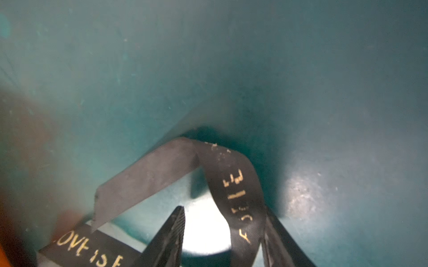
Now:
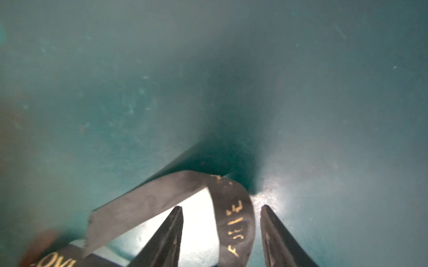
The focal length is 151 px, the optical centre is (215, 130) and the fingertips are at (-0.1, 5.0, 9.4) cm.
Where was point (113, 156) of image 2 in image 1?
[109, 130]
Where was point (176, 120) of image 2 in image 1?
[163, 82]
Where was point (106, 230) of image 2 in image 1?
[111, 206]
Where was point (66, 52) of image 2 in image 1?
[56, 31]
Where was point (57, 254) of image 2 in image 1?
[73, 232]
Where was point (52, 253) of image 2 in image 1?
[70, 232]
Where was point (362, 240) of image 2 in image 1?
out of view
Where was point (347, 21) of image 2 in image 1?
out of view
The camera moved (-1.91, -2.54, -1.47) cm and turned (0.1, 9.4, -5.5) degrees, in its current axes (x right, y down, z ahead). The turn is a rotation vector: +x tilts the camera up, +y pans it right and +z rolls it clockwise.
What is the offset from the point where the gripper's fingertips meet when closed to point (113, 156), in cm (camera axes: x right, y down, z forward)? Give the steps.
Match in image 1: (109, 130)
Lens distortion: small
With the camera's turn undone = (109, 130) rotated by (-0.1, -9.4, 5.5) degrees = (67, 117)
Shift in x = 67 - 113 = -46 px
Pixels from centre = 67 - 215 = -148 px
Depth = (focal length * move right - pixels from centre * move ahead) / shift = (151 * (-1.91) - (-148) * (-1.47)) / (-46) = (-288.41 - 217.56) / (-46) = -505.97 / (-46) = 11.0 cm
Right of the camera = (x - centre x) * depth / focal length = (113 - 215) * 11.0 / 151 = -7.4 cm
Down from the camera = (y - centre y) * depth / focal length = (156 - 130) * 11.0 / 151 = 1.9 cm
Offset = (right, down, depth) - fingertips = (-7.4, 1.9, 11.0) - (-0.1, 5.0, 9.4) = (-7.3, -3.1, 1.6) cm
Between the fingers? no
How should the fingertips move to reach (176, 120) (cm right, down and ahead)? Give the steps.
Match in image 1: (163, 82)
Lens distortion: small
With the camera's turn undone = (163, 82) rotated by (-0.1, -9.4, 5.5) degrees = (139, 73)
Shift in y = 73 - 120 = -47 px
Pixels from centre = 73 - 130 = -57 px
Depth = (focal length * move down - pixels from centre * move ahead) / shift = (151 * (-2.54) - (-57) * (-1.47)) / (-47) = (-383.54 - 83.79) / (-47) = -467.33 / (-47) = 9.9 cm
Right of the camera = (x - centre x) * depth / focal length = (176 - 215) * 9.9 / 151 = -2.6 cm
Down from the camera = (y - centre y) * depth / focal length = (120 - 130) * 9.9 / 151 = -0.7 cm
Offset = (right, down, depth) - fingertips = (-2.6, -0.7, 9.9) - (-0.1, 5.0, 9.4) = (-2.5, -5.7, 0.5) cm
Between the fingers? no
